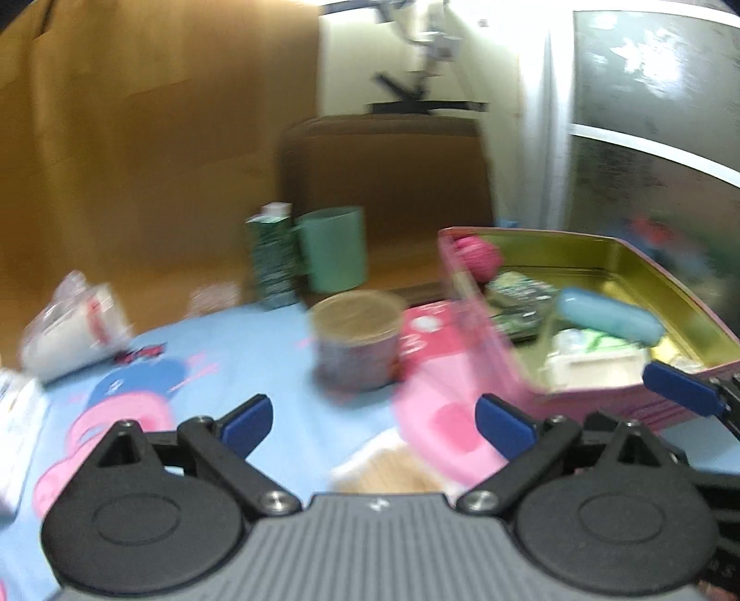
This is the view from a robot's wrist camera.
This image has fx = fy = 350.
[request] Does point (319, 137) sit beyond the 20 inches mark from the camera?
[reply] no
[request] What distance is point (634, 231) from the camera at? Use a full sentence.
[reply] Point (634, 231) is at a depth of 19.0 inches.
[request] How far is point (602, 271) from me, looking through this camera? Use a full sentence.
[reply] Seen from the camera, point (602, 271) lies at a depth of 18.7 inches.
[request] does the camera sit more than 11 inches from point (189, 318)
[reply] yes
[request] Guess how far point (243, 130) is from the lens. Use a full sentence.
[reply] Relative to the camera, point (243, 130) sits at a depth of 15.1 inches.
